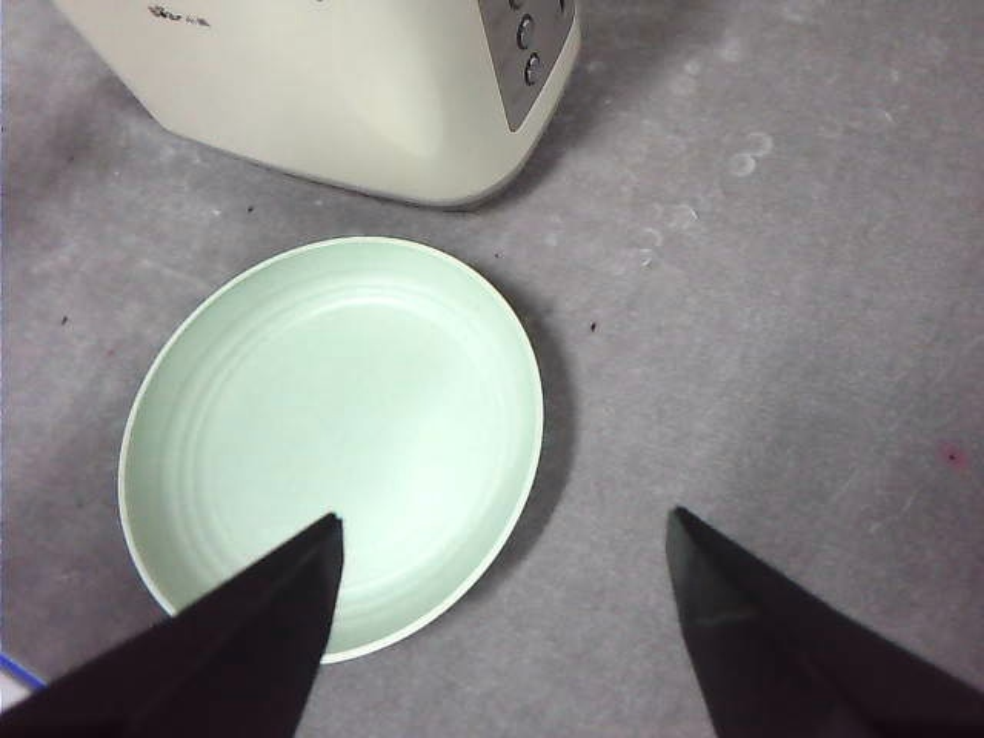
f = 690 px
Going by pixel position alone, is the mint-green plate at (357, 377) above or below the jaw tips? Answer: The mint-green plate at (357, 377) appears above the jaw tips in the image.
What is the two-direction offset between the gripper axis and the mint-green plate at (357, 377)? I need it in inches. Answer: Go 2.9 inches to the left and 2.3 inches down.
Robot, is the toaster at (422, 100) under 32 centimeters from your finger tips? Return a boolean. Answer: True
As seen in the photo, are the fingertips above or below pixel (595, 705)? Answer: The fingertips appear above pixel (595, 705) in the photo.
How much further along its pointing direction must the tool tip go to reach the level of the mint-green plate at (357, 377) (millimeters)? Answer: 220 millimeters forward.
